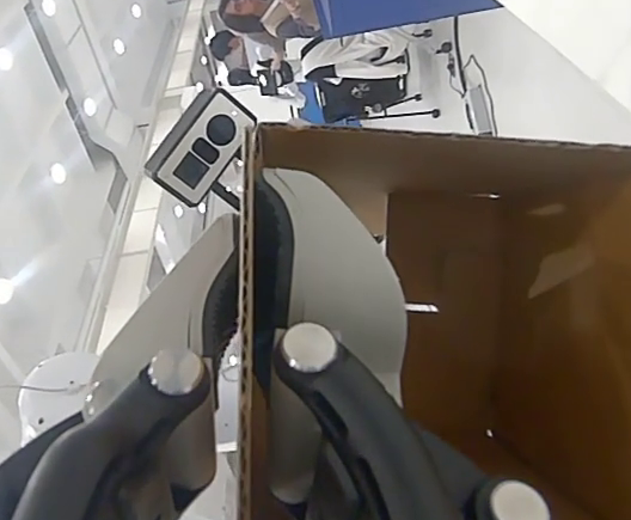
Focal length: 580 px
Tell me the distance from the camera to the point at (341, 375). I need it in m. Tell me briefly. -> Approximately 0.091 m.
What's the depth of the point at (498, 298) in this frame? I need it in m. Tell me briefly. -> Looks like 0.276 m.
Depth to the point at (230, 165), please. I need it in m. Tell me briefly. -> 0.343 m, roughly.
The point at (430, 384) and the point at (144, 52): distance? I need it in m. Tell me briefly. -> My estimate is 7.407 m.
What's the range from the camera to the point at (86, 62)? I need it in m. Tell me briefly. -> Depth: 6.070 m.
